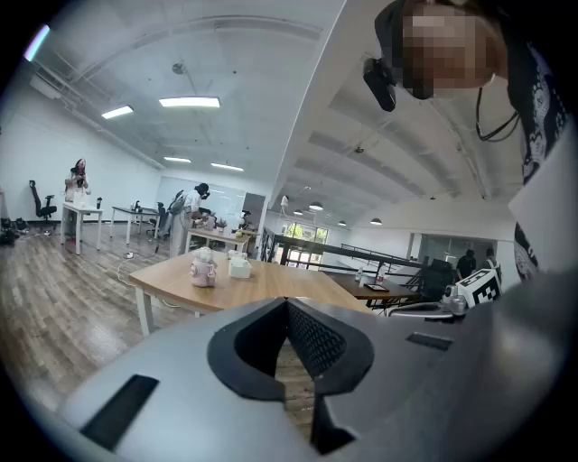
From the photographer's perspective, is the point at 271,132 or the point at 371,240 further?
the point at 371,240

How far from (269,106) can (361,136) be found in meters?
2.286

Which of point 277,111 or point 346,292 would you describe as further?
point 277,111

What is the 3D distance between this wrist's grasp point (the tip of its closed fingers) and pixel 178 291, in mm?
569

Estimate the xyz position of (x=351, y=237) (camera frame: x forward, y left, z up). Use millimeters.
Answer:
(6572, -3335, -313)

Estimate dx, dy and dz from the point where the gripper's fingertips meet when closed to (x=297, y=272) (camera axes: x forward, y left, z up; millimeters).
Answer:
(998, -85, -292)

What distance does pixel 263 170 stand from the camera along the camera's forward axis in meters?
5.527

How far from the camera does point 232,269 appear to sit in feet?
2.365

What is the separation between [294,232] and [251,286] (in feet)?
17.459

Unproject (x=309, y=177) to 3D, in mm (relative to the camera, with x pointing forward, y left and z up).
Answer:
(5171, -911, 2167)

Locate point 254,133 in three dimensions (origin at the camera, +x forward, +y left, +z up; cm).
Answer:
(358.5, 97.7, 298.2)

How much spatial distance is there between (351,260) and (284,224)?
11.885 ft

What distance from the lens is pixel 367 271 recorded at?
1.597m

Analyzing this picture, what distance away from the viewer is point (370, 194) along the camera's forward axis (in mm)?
5283

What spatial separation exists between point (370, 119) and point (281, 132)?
236.0cm

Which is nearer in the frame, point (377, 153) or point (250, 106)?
point (250, 106)

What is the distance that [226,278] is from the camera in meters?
0.692

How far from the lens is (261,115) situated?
2.775 metres

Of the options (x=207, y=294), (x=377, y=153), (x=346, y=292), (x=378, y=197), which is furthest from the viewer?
(x=378, y=197)

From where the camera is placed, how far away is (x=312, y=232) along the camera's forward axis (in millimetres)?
6164

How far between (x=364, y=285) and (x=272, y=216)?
5.240 m

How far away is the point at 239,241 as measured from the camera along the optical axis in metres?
2.108

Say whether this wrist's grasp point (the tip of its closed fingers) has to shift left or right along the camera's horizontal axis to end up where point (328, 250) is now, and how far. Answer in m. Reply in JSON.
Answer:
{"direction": "right", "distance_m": 0.437}

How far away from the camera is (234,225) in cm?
543.0

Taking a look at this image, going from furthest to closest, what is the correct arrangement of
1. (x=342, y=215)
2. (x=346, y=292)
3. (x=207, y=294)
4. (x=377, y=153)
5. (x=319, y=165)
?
(x=342, y=215)
(x=319, y=165)
(x=377, y=153)
(x=346, y=292)
(x=207, y=294)

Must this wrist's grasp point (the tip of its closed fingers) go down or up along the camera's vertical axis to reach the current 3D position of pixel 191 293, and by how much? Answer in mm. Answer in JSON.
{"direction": "down", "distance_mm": 196}

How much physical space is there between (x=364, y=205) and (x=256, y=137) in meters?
5.774
